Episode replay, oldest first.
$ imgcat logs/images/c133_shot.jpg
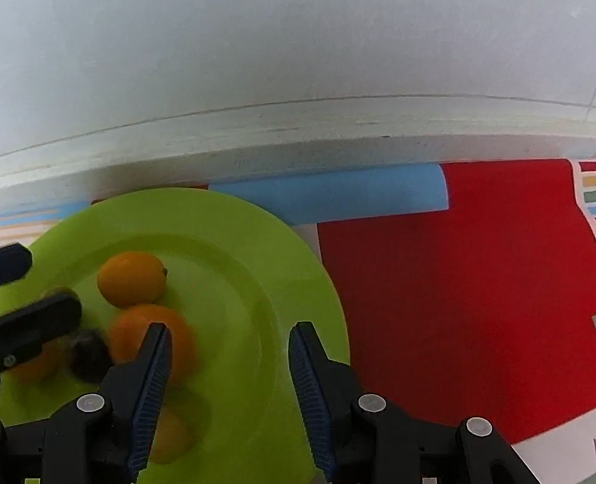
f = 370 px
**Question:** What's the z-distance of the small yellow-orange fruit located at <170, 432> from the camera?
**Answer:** about 5.5 in

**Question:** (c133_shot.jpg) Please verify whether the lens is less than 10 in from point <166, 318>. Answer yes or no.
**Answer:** yes

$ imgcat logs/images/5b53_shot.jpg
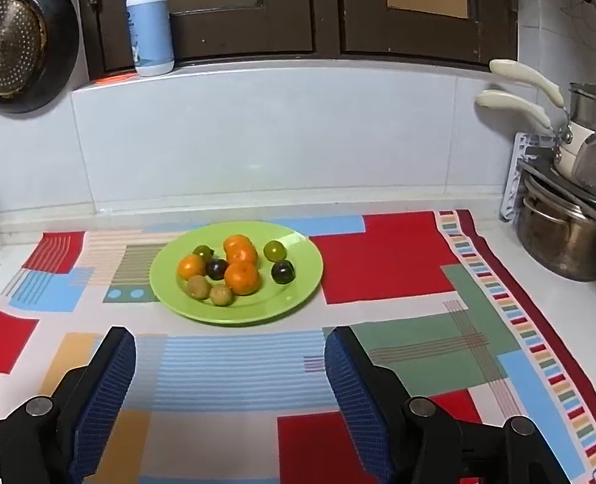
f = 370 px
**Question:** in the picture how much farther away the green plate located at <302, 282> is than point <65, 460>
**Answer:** about 15.2 in

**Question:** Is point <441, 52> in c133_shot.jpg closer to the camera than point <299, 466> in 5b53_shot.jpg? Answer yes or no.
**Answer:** yes

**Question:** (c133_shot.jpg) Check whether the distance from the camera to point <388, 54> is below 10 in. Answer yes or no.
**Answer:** yes

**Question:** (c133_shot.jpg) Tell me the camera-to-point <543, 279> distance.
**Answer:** about 7.8 in

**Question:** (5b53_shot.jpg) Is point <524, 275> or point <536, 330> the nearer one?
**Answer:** point <536, 330>

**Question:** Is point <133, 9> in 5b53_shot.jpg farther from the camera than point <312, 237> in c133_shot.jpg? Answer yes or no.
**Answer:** yes

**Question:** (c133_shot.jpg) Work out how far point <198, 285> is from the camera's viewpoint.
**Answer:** about 7.9 in

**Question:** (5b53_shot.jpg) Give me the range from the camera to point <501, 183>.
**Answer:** about 23.9 in

